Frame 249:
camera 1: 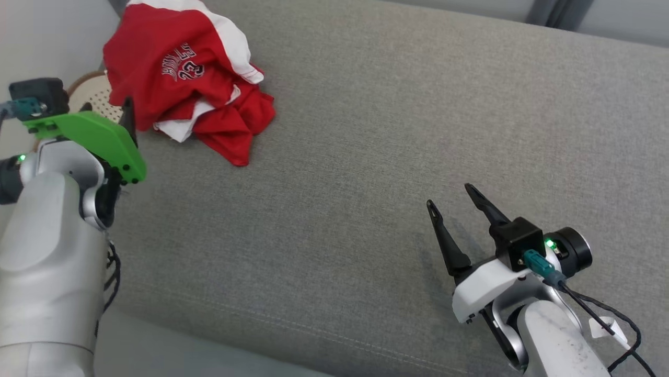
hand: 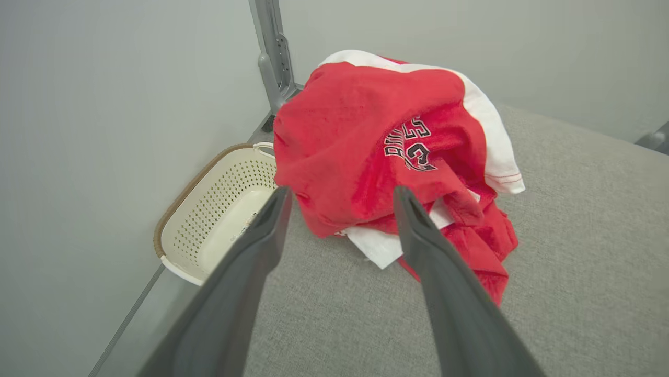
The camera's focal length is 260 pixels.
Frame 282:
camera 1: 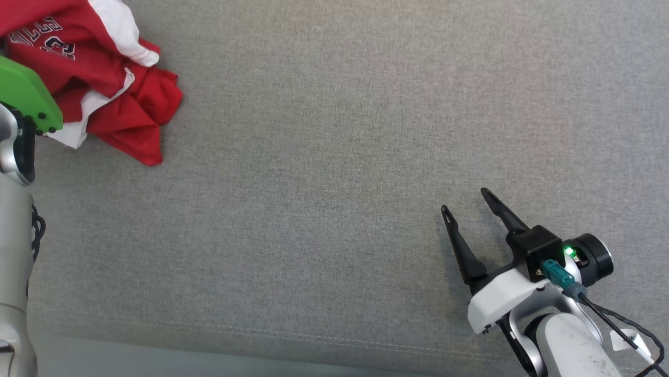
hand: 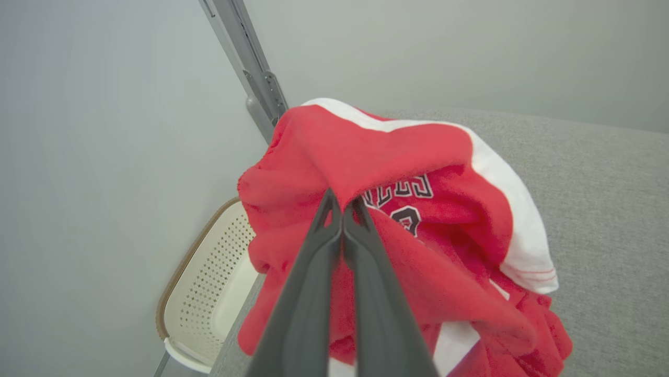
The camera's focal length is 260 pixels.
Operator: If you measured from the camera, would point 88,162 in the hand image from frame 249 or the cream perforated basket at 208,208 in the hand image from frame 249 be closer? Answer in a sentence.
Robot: Checking point 88,162 in the hand image from frame 249 against the cream perforated basket at 208,208 in the hand image from frame 249, the one with less depth is point 88,162 in the hand image from frame 249.
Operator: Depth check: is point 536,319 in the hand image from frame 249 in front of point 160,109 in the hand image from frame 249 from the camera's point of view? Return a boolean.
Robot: true
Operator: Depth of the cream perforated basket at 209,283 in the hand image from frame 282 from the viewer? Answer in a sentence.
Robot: The cream perforated basket at 209,283 in the hand image from frame 282 is at a depth of 52.4 cm.
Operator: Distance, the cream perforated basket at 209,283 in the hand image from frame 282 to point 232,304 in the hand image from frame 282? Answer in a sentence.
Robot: The actual distance between the cream perforated basket at 209,283 in the hand image from frame 282 and point 232,304 in the hand image from frame 282 is close to 6.5 cm.
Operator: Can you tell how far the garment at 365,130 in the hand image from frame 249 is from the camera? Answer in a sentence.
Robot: Measured from the camera, the garment at 365,130 in the hand image from frame 249 is 18.3 cm away.
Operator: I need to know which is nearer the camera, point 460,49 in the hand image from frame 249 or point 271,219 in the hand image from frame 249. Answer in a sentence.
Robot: Of point 460,49 in the hand image from frame 249 and point 271,219 in the hand image from frame 249, the lower depth value goes to point 271,219 in the hand image from frame 249.
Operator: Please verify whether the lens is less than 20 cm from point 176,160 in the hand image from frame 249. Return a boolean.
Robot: false
